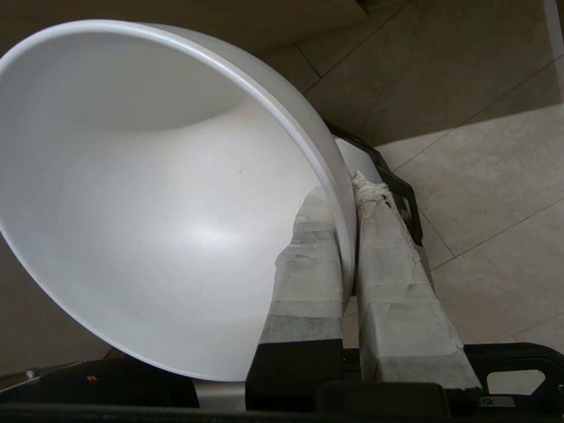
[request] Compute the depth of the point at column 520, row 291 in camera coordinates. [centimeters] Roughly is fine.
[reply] It's roughly 110 cm from the lens.
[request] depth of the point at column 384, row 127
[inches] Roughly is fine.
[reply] Roughly 41 in.
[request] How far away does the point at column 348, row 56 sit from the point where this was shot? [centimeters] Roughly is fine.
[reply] Maybe 100 cm.
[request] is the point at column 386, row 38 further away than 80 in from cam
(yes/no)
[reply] No.
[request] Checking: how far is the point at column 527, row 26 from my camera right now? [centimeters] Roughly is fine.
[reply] About 84 cm.
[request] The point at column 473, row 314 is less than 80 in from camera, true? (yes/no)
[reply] Yes.
